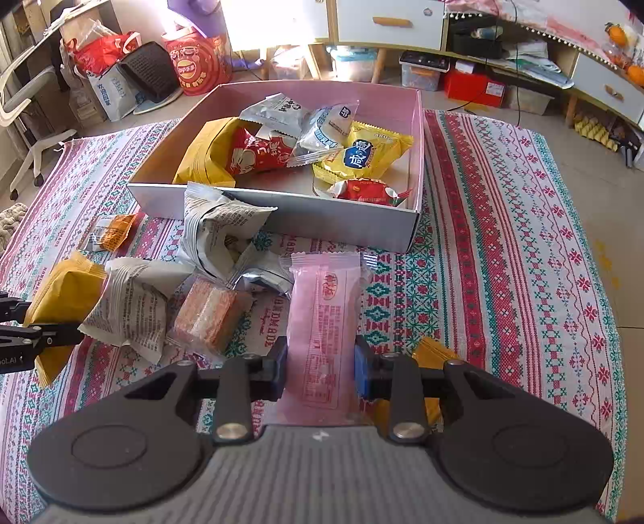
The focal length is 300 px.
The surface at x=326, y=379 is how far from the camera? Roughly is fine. 12 cm
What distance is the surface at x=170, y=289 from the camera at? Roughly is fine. 20 cm
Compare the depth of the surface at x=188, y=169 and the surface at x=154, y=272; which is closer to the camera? the surface at x=154, y=272
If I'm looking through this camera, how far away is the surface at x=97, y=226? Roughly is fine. 26 cm
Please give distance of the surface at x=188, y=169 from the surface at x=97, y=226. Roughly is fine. 13 cm
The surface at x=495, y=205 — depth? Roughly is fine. 24 cm
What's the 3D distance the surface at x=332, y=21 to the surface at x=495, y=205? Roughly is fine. 97 cm
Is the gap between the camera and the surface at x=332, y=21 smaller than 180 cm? yep
